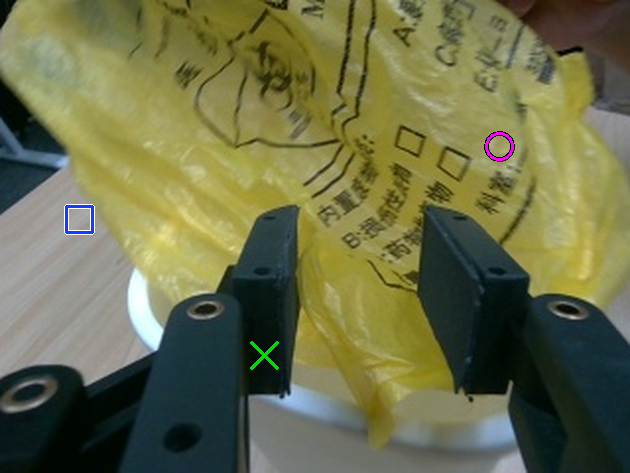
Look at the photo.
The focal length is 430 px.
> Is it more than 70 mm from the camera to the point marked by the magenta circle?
Yes.
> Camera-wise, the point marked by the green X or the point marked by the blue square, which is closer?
The point marked by the green X.
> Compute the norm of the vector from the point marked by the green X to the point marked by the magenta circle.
97 mm.
